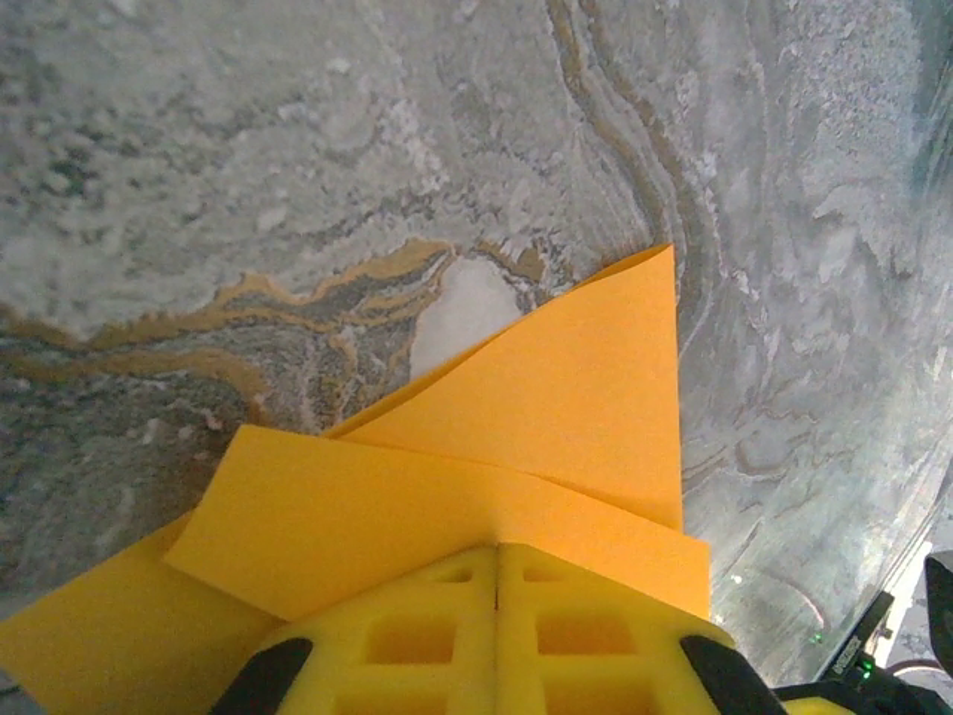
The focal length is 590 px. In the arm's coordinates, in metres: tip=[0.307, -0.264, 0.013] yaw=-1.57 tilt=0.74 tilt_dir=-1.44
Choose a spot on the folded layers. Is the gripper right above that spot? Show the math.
Folded layers: at (566, 404)
Spot straight below the gripper: (487, 574)
Offset right in the picture ≈ 0.013 m
Offset up in the picture ≈ 0.027 m
Picture right, in the arm's axes = (cos(yaw), sin(yaw)) = (cos(-1.57), sin(-1.57)) = (0.001, -1.000)
Picture up, in the arm's axes = (-sin(yaw), cos(yaw)) = (1.000, 0.001)
Move = offset right · picture right + offset up · picture up = 0.013 · (0.001, -1.000) + 0.027 · (1.000, 0.001) = (0.027, -0.013) m
New position = tip + move = (0.307, -0.264) + (0.027, -0.013) = (0.334, -0.277) m
Distance to move = √(0.027² + (-0.013)²) = 0.030 m
Lined up (within 0.02 m)? 0.030 ≥ 0.02, so no
